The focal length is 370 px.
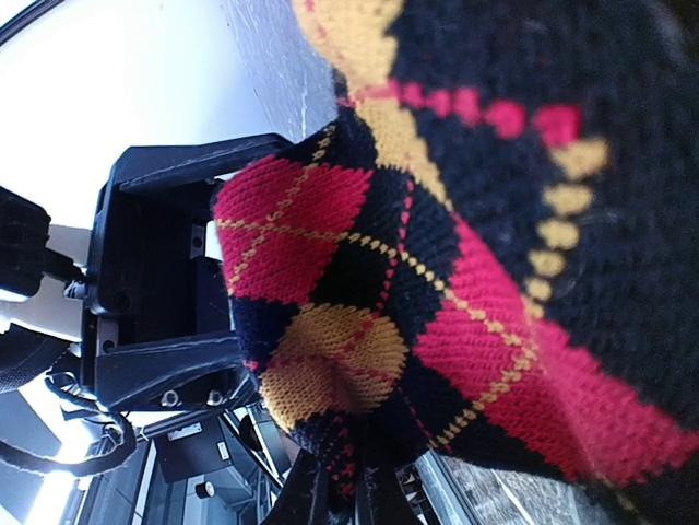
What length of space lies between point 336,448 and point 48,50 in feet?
2.94

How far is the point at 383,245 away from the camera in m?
0.07

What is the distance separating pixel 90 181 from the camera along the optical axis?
2.109 ft

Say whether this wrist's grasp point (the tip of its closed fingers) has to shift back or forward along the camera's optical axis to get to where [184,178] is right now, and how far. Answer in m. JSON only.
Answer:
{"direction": "forward", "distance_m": 0.032}

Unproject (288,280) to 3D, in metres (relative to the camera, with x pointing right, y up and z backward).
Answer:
(-0.011, -0.004, -0.083)

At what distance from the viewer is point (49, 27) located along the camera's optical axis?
1.678 ft

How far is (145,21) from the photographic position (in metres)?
0.57

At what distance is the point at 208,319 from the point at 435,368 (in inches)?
4.76

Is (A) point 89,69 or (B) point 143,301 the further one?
(A) point 89,69

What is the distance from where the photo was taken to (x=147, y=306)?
141 millimetres

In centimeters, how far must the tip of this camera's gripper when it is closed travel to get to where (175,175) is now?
10.7

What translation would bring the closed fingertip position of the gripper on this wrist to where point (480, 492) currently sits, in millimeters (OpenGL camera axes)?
(66, -56, -52)

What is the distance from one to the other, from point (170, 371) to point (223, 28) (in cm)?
72.1

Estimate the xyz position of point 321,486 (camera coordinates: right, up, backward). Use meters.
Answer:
(-0.004, -0.047, -0.070)

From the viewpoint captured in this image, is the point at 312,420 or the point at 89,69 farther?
the point at 89,69

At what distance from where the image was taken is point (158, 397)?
0.12 meters

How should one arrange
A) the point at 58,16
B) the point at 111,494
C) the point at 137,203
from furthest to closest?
the point at 111,494 → the point at 58,16 → the point at 137,203

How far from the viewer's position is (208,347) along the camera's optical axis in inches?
3.94

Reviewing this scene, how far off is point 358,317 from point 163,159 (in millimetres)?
97

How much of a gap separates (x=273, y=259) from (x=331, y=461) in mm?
46

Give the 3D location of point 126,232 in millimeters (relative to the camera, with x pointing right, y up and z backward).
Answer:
(-86, 12, -135)

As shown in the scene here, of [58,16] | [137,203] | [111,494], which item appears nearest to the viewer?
[137,203]

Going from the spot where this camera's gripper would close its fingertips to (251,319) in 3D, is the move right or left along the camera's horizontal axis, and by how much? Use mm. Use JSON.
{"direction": "left", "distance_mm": 20}

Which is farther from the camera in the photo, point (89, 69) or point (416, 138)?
point (89, 69)

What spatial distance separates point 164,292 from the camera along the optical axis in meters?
0.15

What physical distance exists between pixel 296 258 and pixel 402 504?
0.187 ft

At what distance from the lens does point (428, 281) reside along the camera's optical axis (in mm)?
66
